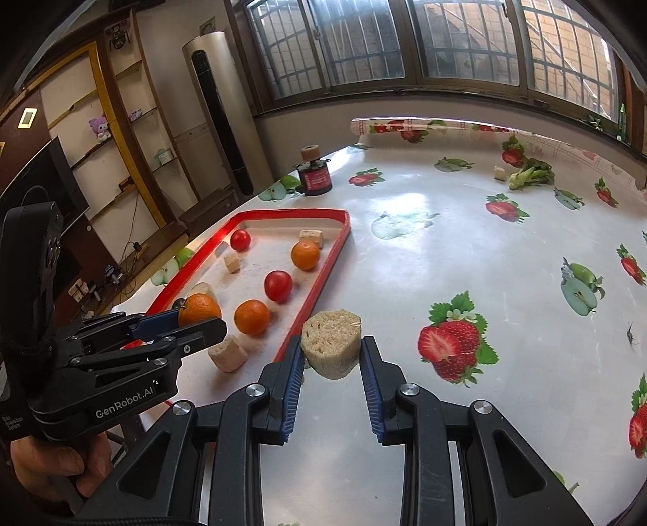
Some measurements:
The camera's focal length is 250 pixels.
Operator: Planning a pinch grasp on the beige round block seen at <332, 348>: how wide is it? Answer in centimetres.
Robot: 2.7 cm wide.
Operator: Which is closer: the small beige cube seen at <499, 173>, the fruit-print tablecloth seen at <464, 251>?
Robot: That would be the fruit-print tablecloth.
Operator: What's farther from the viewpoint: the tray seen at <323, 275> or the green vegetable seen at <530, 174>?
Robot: The green vegetable is deeper.
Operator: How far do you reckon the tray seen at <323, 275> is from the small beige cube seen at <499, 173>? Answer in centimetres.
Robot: Around 39.9 cm, point to point.
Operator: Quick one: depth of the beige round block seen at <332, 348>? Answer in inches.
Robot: Somewhere near 4.2 in.
